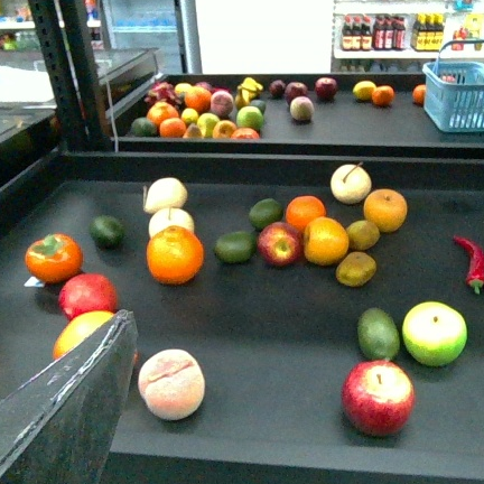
Input: Can you estimate how wide the red apple at pixel (378, 397) actually is? [cm] Roughly is fine. Write numbers in words.
Output: eight centimetres
Input: Do you know how wide the pale peach at pixel (170, 383) is? [cm] Roughly is fine. Write numbers in words.
Output: seven centimetres
Input: Between the red apple at pixel (378, 397) and the oval yellow fruit at pixel (325, 240), how far is it? [cm] Roughly is fine. Write numbers in words.
Output: thirty-four centimetres
Input: Which of the oval yellow fruit at pixel (325, 240) and the red apple at pixel (378, 397) is the camera farther from?
Output: the oval yellow fruit
Input: The pale peach at pixel (170, 383) — depth? [cm] Roughly is fine. Write numbers in words.
Output: fifty-one centimetres
